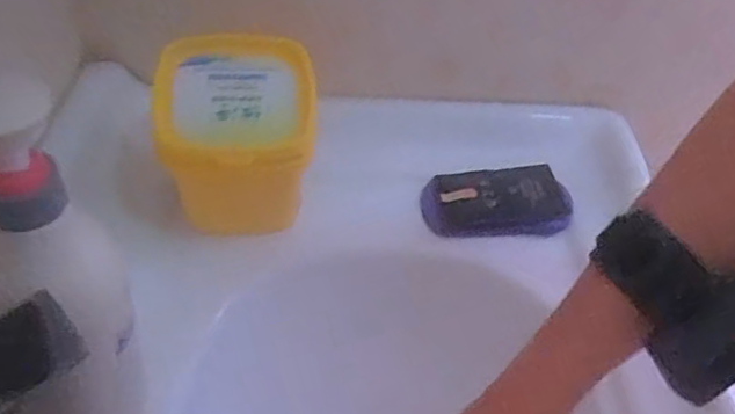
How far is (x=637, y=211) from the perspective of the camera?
0.359 meters

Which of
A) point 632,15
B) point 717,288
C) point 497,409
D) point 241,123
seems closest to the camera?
point 717,288

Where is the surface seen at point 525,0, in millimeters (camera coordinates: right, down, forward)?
(134, -174, 589)

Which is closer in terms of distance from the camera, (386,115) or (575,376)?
(575,376)

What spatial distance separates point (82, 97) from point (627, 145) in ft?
1.546

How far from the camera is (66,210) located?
33.0 cm

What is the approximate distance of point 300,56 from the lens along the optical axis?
1.776ft

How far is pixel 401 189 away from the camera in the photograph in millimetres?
625

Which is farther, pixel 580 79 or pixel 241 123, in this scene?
pixel 580 79

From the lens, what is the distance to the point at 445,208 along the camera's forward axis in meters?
0.592

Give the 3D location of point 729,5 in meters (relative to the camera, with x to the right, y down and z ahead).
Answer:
(0.307, -0.171, 0.588)

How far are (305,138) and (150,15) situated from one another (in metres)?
0.190

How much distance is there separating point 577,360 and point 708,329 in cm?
6.2

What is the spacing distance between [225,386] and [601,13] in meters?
0.430

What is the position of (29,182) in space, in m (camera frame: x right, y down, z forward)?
(-0.150, -0.011, 0.313)

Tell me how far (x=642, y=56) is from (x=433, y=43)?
0.620ft

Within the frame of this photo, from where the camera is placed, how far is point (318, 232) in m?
0.584

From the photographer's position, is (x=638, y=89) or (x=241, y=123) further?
(x=638, y=89)

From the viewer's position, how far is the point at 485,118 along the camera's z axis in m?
0.653

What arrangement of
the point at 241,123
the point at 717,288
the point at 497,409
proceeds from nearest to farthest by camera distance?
the point at 717,288
the point at 497,409
the point at 241,123

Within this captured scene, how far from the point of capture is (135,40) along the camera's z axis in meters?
0.595

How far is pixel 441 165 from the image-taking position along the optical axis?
642 millimetres

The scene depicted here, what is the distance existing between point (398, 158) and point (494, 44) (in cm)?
13.2
